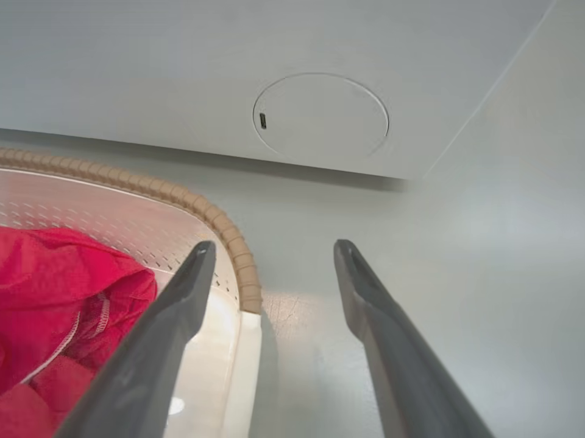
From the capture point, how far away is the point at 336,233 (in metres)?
0.33

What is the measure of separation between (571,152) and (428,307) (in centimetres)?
29.2

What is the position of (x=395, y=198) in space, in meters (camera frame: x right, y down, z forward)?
(0.119, -0.024, 0.353)

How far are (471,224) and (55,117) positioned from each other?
1.598ft

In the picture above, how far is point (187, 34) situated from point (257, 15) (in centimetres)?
5.8

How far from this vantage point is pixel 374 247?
322 mm

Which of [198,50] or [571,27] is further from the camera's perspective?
[571,27]

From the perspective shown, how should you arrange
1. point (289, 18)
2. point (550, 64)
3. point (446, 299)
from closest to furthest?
point (289, 18) < point (446, 299) < point (550, 64)

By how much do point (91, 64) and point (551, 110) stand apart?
55.3 cm

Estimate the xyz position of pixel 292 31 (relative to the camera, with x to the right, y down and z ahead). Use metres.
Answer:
(0.000, -0.128, 0.213)

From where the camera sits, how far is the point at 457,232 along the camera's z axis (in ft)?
1.08

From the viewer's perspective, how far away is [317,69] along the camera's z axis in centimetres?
22.4

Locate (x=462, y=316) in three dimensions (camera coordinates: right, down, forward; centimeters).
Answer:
(16.3, 9.3, 28.2)

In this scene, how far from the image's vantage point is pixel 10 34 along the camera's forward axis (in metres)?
0.25

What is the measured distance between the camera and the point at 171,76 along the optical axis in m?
0.27

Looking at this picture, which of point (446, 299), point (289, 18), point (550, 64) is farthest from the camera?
point (550, 64)

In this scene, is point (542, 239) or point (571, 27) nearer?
point (542, 239)

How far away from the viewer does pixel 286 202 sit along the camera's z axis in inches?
13.85

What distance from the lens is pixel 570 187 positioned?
0.35 meters

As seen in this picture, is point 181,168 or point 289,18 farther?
point 181,168

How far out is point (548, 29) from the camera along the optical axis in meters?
0.51

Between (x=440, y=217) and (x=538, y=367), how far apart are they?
0.17 meters

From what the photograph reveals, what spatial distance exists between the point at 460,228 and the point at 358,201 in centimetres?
11.4
